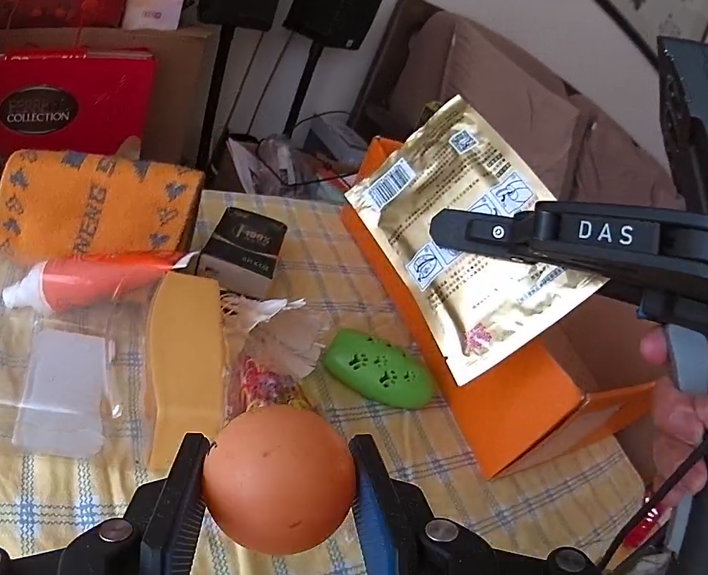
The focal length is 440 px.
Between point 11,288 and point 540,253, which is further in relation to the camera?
point 11,288

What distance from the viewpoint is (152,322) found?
0.176 meters

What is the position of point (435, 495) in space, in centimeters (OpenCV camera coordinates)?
(5.2, 12.1, 24.0)

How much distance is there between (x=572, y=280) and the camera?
6.84 inches

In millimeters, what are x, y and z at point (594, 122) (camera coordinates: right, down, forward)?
(852, -583, 1305)

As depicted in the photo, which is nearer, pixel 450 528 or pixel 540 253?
pixel 450 528

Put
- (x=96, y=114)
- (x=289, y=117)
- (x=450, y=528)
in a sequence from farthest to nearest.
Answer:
(x=289, y=117) > (x=96, y=114) > (x=450, y=528)

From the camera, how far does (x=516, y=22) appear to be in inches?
47.02

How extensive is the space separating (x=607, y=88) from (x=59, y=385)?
201.7 cm

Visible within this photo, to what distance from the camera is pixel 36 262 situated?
0.228 meters

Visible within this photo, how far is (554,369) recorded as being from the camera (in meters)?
0.228

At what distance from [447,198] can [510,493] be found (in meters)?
0.195

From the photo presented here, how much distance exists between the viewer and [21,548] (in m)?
0.123

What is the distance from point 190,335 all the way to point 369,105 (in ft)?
3.622

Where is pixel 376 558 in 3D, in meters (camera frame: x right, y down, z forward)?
(0.007, 0.053, 0.077)

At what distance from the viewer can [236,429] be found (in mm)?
97

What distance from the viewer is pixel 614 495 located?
30.3 cm

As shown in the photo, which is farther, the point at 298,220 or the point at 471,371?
the point at 298,220

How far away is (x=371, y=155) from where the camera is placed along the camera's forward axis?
0.399m

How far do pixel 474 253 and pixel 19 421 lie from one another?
0.211m

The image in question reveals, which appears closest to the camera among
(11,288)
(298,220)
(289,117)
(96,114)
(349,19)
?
(11,288)

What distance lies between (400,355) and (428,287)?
77mm

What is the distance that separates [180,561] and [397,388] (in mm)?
209
